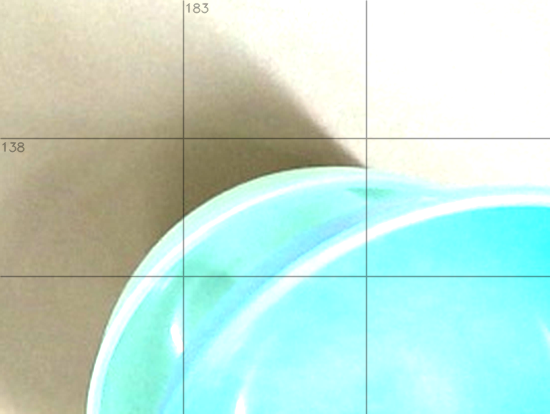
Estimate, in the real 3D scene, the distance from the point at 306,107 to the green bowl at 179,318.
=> 76 mm
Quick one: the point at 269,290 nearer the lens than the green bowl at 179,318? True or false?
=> true
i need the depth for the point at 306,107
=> 243 mm
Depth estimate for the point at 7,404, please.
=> 251 mm
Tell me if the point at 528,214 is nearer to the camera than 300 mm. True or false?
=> true
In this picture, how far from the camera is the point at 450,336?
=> 185 mm
